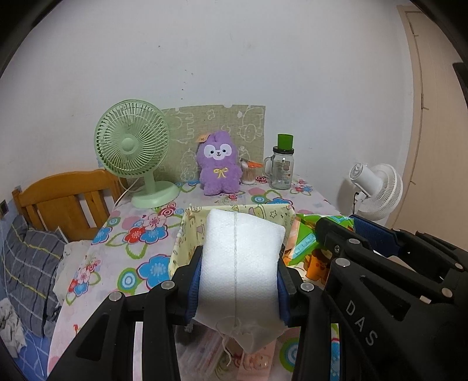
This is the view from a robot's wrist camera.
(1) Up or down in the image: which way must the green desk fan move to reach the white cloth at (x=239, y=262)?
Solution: down
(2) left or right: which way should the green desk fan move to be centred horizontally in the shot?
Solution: right
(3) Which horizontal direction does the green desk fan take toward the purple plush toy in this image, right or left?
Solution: right
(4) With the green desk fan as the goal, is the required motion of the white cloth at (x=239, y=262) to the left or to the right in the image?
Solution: left
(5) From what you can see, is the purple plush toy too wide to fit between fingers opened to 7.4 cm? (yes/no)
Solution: Yes.
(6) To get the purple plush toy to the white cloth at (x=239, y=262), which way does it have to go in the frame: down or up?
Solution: down
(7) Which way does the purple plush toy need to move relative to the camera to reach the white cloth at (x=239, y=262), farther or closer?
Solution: closer
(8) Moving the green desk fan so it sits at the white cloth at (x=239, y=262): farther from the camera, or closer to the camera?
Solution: closer
